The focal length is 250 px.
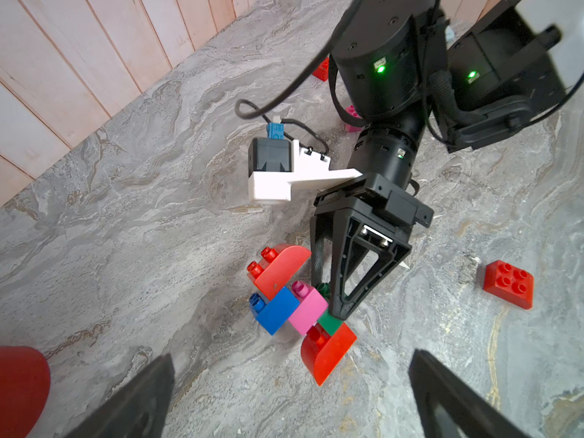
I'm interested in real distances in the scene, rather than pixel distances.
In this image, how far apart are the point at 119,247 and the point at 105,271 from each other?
0.029 meters

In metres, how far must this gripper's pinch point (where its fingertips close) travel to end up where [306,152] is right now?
0.143

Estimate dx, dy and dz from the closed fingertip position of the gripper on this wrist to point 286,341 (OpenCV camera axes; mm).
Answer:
(-6, 69, 162)

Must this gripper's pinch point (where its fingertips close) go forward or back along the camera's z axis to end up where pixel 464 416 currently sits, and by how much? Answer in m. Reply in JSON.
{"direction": "back", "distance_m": 0.029}

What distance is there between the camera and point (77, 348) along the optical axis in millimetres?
255

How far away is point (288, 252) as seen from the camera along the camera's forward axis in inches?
7.25

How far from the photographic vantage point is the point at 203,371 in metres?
0.245

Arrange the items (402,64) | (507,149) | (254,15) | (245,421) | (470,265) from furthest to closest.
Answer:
(254,15), (507,149), (470,265), (245,421), (402,64)

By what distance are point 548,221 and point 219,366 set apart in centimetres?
43.6

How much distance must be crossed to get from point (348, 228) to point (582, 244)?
340 millimetres

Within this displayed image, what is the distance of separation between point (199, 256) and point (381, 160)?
0.226 meters

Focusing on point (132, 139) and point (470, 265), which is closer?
point (470, 265)

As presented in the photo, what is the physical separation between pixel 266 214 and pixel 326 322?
0.166 meters

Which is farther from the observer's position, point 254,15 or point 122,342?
point 254,15

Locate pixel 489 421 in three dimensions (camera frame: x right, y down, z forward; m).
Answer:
(0.049, 0.047, 0.060)

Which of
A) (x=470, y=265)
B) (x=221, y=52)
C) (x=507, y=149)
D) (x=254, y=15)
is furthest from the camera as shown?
(x=254, y=15)

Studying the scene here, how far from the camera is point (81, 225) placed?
31.7 centimetres

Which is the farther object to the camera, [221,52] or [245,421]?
[221,52]

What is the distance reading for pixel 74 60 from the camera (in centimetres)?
34.3

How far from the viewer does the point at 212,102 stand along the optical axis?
41.5cm

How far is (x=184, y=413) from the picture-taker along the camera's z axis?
0.230 meters

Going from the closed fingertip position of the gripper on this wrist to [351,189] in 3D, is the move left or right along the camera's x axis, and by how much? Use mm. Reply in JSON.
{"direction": "right", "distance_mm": 48}

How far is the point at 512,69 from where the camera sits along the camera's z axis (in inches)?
6.71

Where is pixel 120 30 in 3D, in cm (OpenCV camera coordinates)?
(-25.9, -26.6, 37.6)

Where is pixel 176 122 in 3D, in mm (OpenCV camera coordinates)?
(-184, -143, 395)

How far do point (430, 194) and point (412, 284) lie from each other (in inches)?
4.99

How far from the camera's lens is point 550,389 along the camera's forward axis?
23.6 cm
